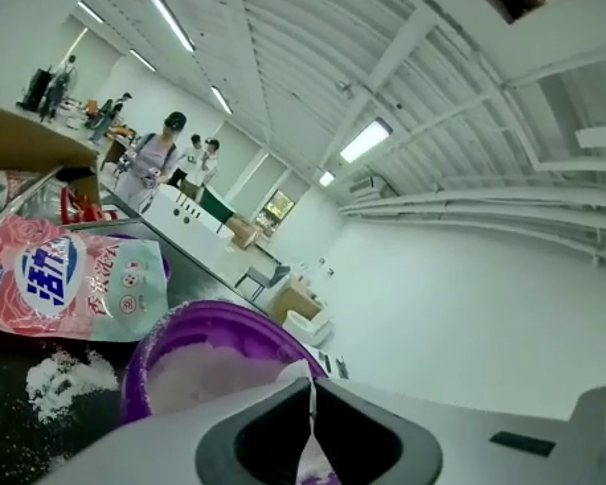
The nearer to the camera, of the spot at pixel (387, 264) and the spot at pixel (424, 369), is the spot at pixel (424, 369).
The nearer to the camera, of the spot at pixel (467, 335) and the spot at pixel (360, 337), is the spot at pixel (467, 335).
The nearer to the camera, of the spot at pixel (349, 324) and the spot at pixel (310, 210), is the spot at pixel (349, 324).
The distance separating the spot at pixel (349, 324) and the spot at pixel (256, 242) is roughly 11.3ft.
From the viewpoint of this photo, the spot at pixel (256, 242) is 16.8ft away.
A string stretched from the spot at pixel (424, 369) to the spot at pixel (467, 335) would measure 1.4ft.
